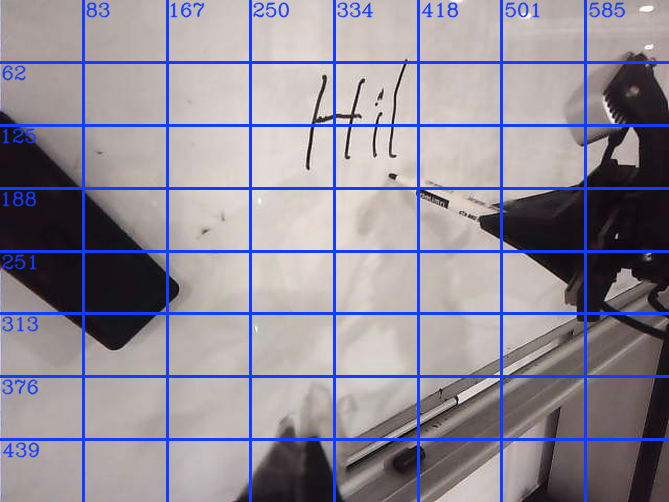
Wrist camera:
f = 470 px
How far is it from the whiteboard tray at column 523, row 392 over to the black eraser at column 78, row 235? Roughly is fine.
0.54 m
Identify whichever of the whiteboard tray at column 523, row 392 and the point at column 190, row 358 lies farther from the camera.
The whiteboard tray at column 523, row 392
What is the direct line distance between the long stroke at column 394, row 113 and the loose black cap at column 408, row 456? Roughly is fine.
0.33 m
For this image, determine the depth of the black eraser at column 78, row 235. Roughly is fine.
0.23 m
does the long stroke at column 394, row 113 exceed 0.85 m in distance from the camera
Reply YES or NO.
NO
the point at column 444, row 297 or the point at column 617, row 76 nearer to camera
The point at column 617, row 76
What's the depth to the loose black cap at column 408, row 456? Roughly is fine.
0.48 m
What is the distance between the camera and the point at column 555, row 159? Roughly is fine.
0.55 m
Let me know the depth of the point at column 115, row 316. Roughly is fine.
0.25 m
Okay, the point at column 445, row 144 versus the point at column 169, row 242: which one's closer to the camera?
The point at column 169, row 242
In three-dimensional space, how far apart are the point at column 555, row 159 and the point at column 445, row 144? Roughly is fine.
0.20 m
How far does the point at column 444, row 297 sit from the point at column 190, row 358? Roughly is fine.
0.27 m
